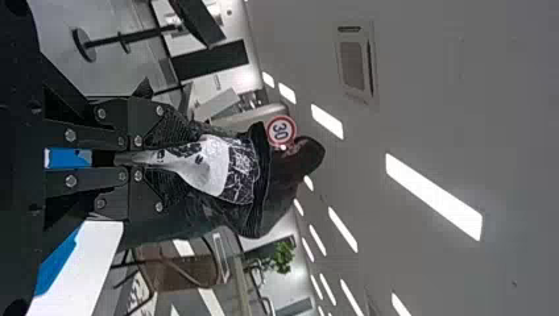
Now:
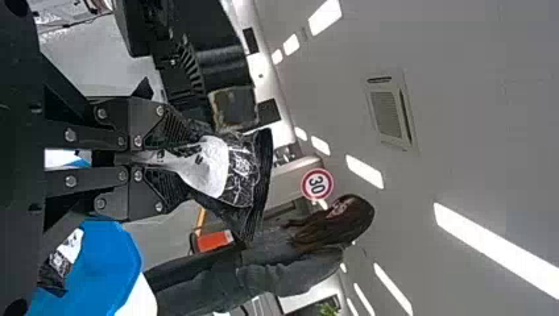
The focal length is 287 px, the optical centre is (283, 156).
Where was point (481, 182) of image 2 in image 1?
[428, 136]
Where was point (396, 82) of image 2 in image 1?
[364, 33]
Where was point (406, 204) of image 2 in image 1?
[362, 154]
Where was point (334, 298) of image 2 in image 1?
[290, 238]
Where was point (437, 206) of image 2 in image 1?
[388, 156]
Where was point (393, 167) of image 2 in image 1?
[354, 119]
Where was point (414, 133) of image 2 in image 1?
[376, 87]
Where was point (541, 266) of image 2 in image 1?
[462, 209]
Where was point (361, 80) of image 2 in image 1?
[333, 29]
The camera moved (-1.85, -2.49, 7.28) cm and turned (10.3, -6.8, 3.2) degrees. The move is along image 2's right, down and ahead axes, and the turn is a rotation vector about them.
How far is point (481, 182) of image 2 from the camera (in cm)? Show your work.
Same point in image 1: (428, 136)
Lens distortion: small
With the camera's turn undone = (428, 136) rotated by (-10.3, 6.8, -3.2) degrees = (474, 179)
Parallax in x = 474 - 481 = -7 px, too small to triangulate
Estimated depth ≈ 230.7 cm
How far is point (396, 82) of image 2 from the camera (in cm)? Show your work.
Same point in image 1: (364, 33)
Lens distortion: small
With the camera's turn undone = (364, 33) rotated by (-10.3, 6.8, -3.2) degrees = (391, 82)
Parallax in x = 391 - 396 = -5 px, too small to triangulate
Estimated depth ≈ 295.4 cm
